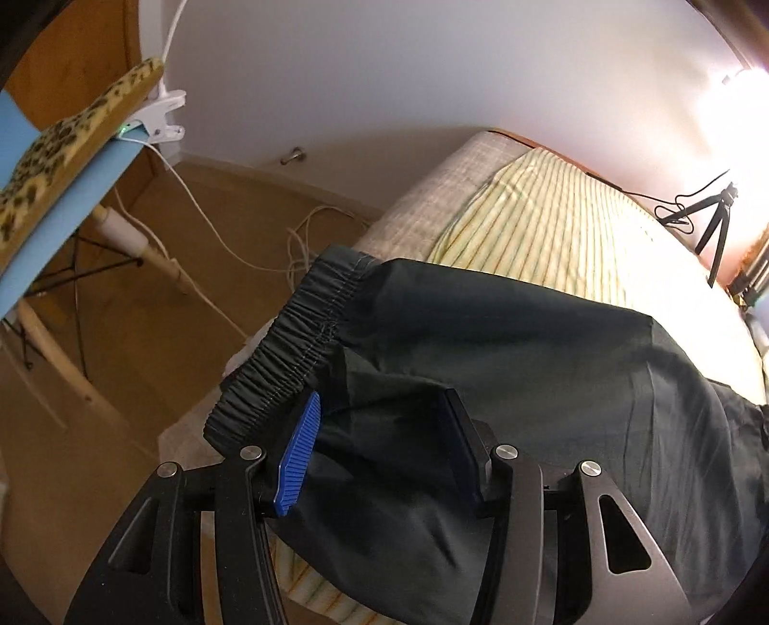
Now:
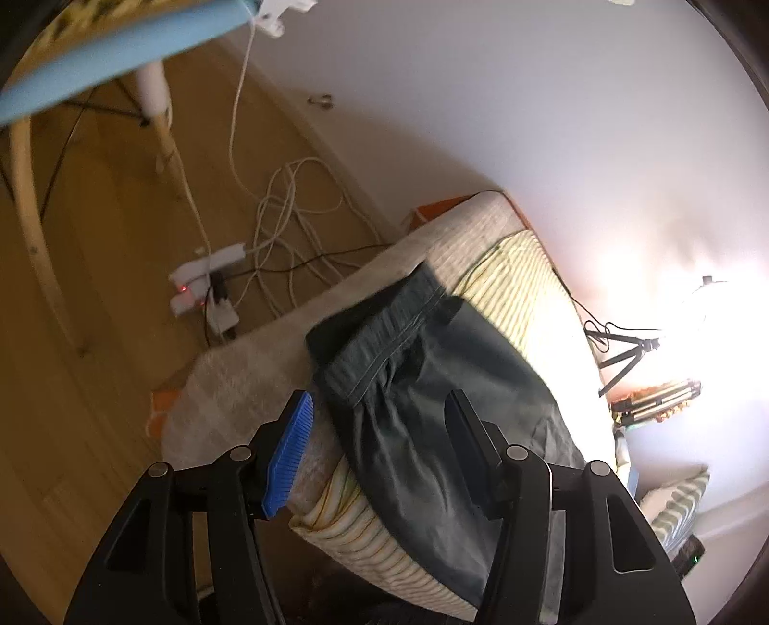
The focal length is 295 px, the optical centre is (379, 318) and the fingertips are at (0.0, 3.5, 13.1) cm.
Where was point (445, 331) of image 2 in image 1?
[382, 318]
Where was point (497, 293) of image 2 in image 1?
[508, 227]
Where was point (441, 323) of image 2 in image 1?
[367, 312]
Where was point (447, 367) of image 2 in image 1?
[406, 364]
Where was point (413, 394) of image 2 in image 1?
[359, 419]
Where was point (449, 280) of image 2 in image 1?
[421, 246]
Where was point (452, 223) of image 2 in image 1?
[422, 186]
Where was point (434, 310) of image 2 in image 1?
[351, 301]
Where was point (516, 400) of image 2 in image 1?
[566, 355]
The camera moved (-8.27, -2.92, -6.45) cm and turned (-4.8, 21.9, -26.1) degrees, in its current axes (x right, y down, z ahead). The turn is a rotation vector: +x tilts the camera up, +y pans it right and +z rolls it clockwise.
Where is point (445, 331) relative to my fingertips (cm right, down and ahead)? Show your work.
In image 1: (382, 318)
Lens distortion: small
With the camera's turn undone = (382, 318) rotated by (4.8, -21.9, 26.1) degrees = (273, 268)
Disparity in x = 273 - 445 = -172 px
Pixels from centre = 273 - 379 = -106 px
Depth = (focal length * move right - pixels from centre * move ahead) / disparity = (295 * (-8.27) - (-106) * (-6.45)) / (-172) = (-2439.65 - 683.7) / (-172) = -3123.35 / (-172) = 18.2 cm
Right of the camera = (x - centre x) * depth / focal length = (445 - 379) * 18.2 / 295 = 4.1 cm
Down from the camera = (y - centre y) * depth / focal length = (331 - 318) * 18.2 / 295 = 0.8 cm
From the fingertips = (right, down, depth) - fingertips = (4.1, 0.8, 18.2) - (0.0, 3.5, 13.1) = (4.1, -2.7, 5.1) cm
Between the fingers? no
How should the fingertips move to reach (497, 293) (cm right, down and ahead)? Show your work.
In image 1: (508, 227)
Lens distortion: significant, but it mostly cancels in the depth
With the camera's turn undone = (508, 227) rotated by (4.8, -21.9, 26.1) degrees = (422, 248)
Disparity in x = 422 - 497 = -75 px
Pixels from centre = 422 - 379 = 43 px
Depth = (focal length * move right - pixels from centre * move ahead) / disparity = (295 * (-8.27) - 43 * (-6.45)) / (-75) = (-2439.65 - (-277.35)) / (-75) = -2162.3 / (-75) = 28.8 cm
Right of the camera ~ 12.2 cm
Down from the camera ~ -2.6 cm
From the fingertips = (right, down, depth) - fingertips = (12.2, -2.6, 28.8) - (0.0, 3.5, 13.1) = (12.2, -6.1, 15.7) cm
Between the fingers? no
